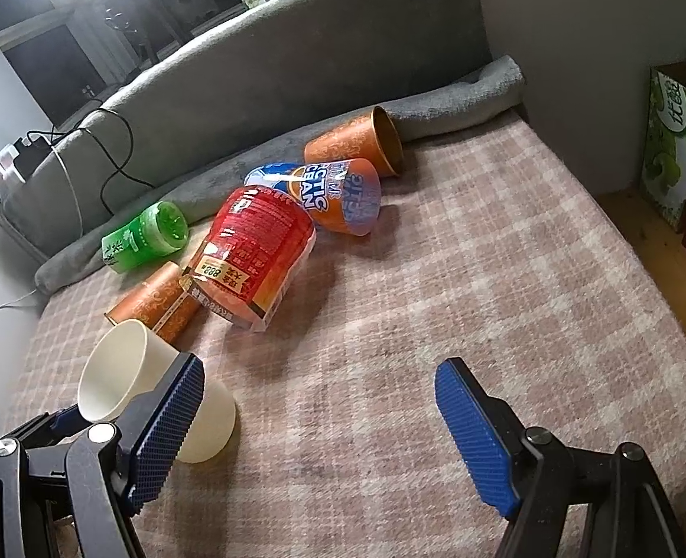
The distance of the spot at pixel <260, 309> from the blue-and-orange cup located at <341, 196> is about 10.4 centimeters.
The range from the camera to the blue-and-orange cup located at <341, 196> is 27.2 centimeters.
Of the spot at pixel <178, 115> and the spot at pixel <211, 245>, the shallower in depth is the spot at pixel <211, 245>.
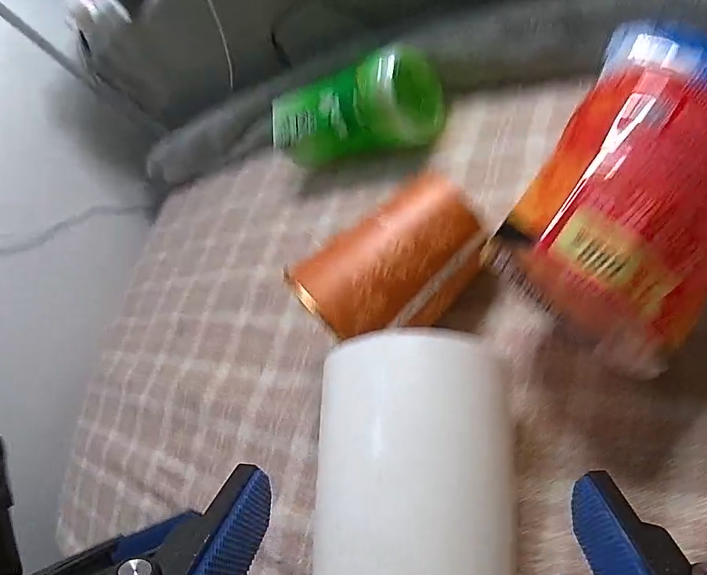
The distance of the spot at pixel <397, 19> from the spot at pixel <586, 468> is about 33.5 centimeters.
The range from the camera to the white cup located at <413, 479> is 13.5 centimeters.
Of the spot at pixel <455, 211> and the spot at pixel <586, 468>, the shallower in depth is the spot at pixel <586, 468>.
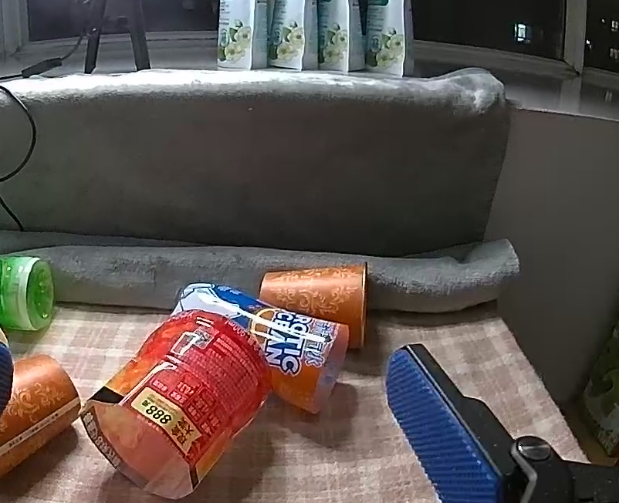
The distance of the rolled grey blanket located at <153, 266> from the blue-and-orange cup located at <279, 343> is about 15.9 centimeters.
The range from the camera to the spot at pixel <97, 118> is 37.8 centimeters.
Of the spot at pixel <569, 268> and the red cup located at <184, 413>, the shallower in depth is the red cup located at <184, 413>.
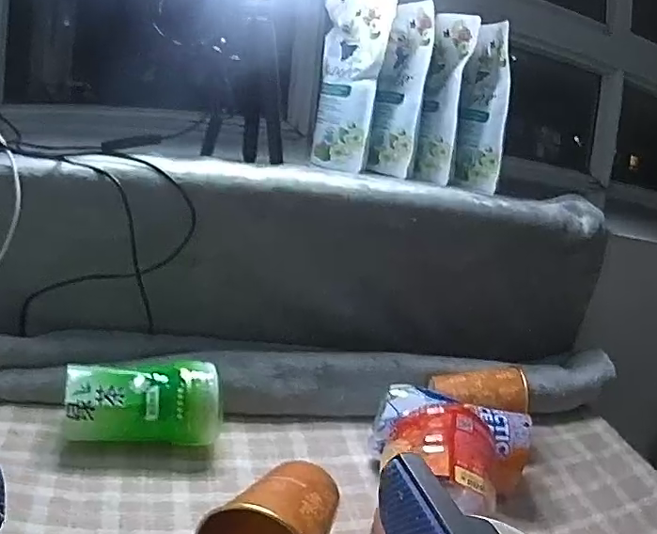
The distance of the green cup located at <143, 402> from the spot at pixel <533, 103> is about 134.5 centimeters.
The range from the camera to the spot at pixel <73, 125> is 111.0 centimeters.
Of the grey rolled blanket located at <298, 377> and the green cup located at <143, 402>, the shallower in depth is the green cup.
